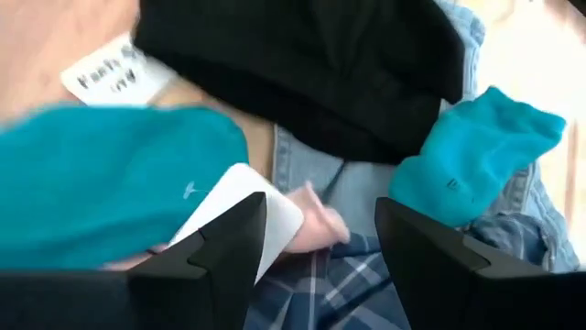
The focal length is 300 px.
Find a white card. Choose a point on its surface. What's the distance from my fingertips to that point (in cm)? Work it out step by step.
Where the fingertips would meet: pixel (319, 216), depth ≈ 10.9 cm
White card: pixel (116, 77), depth ≈ 15.9 cm
Forward = object depth - fingertip depth = 15.9 - 10.9 = 5.0 cm
Right of the fingertips ≈ -10.4 cm
Down from the fingertips ≈ -6.6 cm
Straight-line distance = √(forward² + right² + down²) = √(5.0² + (-10.4)² + (-6.6)²) = 13.3 cm
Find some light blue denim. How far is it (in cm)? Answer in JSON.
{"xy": [351, 182], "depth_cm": 19.4}
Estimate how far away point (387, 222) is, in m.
0.097
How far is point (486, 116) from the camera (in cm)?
21.5
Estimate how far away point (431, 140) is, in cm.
19.4
